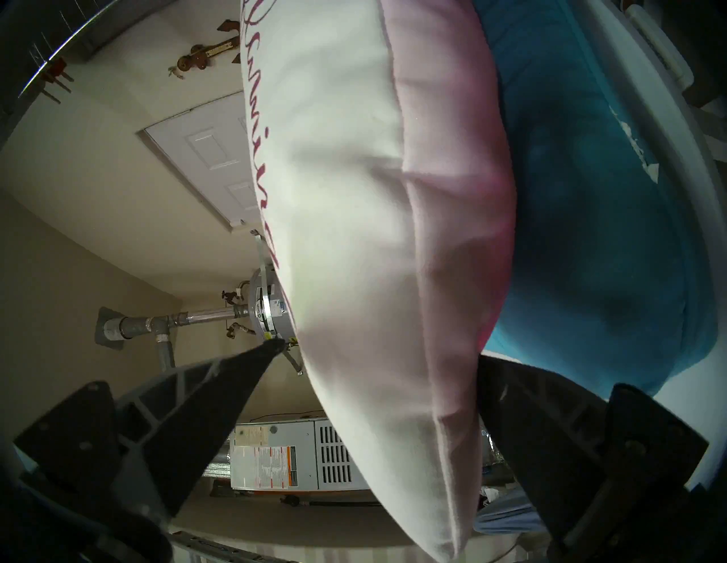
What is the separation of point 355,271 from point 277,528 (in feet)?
6.31

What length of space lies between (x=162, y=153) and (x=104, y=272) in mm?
1332

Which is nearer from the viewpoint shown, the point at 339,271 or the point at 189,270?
the point at 339,271

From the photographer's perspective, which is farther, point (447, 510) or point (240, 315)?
point (240, 315)

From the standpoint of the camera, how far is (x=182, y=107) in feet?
3.25

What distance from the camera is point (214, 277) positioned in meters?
2.33

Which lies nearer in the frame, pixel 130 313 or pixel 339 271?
pixel 339 271

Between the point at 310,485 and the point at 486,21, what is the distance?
1666 millimetres

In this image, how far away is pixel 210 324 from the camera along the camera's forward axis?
8.177 feet

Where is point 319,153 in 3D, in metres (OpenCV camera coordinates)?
(-0.015, -0.045, 0.095)

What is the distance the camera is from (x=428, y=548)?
0.08m

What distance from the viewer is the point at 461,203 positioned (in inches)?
3.27

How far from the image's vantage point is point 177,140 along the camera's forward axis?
3.782ft

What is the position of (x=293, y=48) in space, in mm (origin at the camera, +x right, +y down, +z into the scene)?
(-28, -96, 101)

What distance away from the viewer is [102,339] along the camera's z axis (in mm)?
1750

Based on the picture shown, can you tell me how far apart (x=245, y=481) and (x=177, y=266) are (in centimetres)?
166.5

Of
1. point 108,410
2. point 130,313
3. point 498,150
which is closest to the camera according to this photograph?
point 108,410

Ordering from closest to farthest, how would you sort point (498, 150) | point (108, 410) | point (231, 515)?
point (108, 410) < point (498, 150) < point (231, 515)

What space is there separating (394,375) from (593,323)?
86mm

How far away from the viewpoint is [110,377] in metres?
1.75

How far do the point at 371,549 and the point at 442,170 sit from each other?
1651 millimetres

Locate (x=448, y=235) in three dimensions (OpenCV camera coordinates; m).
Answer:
(0.026, -0.013, 0.081)

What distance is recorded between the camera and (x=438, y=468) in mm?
77
